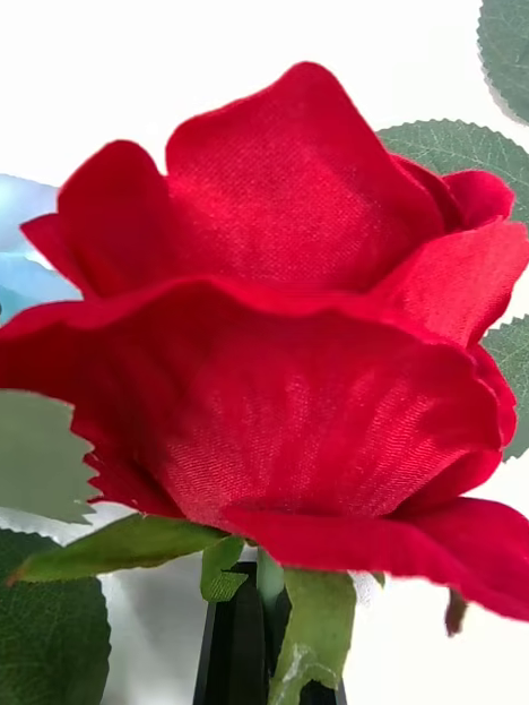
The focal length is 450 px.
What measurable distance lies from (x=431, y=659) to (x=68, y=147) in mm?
158

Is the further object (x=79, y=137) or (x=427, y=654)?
(x=79, y=137)

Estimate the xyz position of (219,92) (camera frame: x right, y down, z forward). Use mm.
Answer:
(-12, -72, 122)

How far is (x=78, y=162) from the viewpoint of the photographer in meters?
0.12

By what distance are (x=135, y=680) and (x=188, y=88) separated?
15.2cm

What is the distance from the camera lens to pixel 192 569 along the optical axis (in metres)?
0.10

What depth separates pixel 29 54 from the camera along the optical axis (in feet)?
0.42

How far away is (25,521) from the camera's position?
0.357 feet

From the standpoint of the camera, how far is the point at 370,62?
0.12m

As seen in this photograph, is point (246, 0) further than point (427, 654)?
Yes

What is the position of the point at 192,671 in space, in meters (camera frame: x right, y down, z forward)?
(-0.017, 0.074, 0.102)

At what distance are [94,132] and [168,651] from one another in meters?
0.14

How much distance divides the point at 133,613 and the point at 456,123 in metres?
0.15

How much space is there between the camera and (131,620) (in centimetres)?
10.5

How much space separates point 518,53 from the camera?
0.380 feet

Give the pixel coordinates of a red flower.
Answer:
(278, 319)

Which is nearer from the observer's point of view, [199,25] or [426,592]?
[426,592]

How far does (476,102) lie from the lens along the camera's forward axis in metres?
0.12
